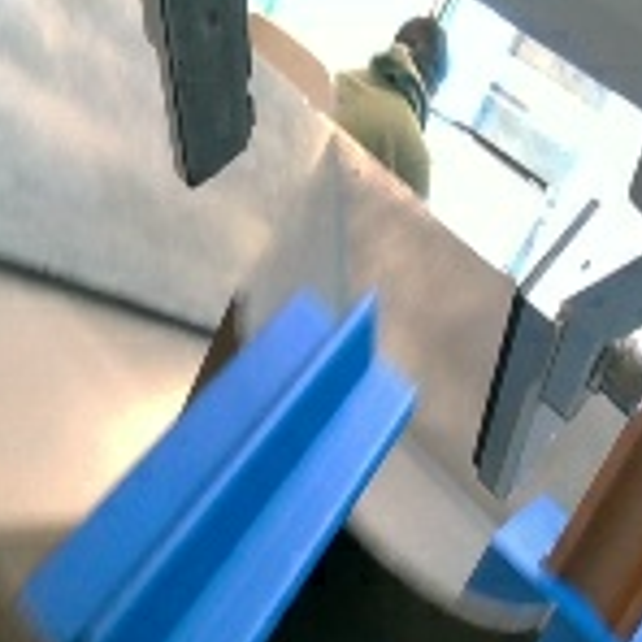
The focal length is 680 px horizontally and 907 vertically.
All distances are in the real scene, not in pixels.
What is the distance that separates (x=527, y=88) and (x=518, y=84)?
4.0cm

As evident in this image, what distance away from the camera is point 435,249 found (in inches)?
26.17

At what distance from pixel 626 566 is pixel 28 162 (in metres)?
0.338

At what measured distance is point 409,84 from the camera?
1.802 m

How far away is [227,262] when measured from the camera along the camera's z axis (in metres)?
0.504

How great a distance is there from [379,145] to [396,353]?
111.2cm

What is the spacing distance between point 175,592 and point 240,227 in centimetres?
40.7

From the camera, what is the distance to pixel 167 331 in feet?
1.385

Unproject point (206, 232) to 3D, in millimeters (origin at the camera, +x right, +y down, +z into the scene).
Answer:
(-81, -46, 485)

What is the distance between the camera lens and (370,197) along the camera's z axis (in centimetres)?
70.3

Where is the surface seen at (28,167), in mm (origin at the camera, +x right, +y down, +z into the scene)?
(-150, -59, 352)

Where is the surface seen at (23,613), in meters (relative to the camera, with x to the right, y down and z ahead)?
(-0.053, 0.039, 0.117)

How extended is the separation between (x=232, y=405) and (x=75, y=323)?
0.200 m

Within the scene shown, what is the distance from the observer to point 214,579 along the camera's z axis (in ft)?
0.470

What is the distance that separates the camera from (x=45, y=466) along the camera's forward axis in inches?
9.09

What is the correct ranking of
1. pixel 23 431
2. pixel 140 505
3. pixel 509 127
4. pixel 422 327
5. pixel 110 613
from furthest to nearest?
pixel 509 127
pixel 422 327
pixel 23 431
pixel 140 505
pixel 110 613

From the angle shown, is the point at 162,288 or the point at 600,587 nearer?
the point at 600,587

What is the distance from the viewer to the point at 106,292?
1.275ft

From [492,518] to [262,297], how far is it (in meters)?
0.247

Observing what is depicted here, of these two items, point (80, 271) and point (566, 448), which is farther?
point (566, 448)

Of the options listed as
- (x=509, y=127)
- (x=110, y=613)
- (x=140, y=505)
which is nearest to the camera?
(x=110, y=613)

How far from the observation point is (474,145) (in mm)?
2915
